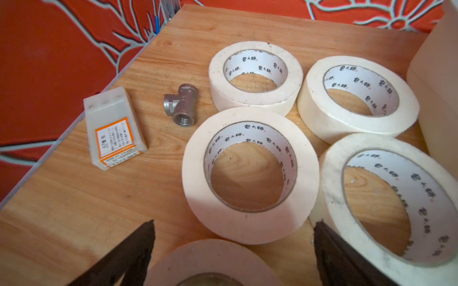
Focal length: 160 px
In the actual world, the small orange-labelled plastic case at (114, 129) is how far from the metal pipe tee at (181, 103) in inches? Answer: 3.0 in
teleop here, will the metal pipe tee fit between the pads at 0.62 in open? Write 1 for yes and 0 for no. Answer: 0
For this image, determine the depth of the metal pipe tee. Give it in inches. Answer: 7.5 in
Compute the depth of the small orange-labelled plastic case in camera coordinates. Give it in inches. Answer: 7.0 in
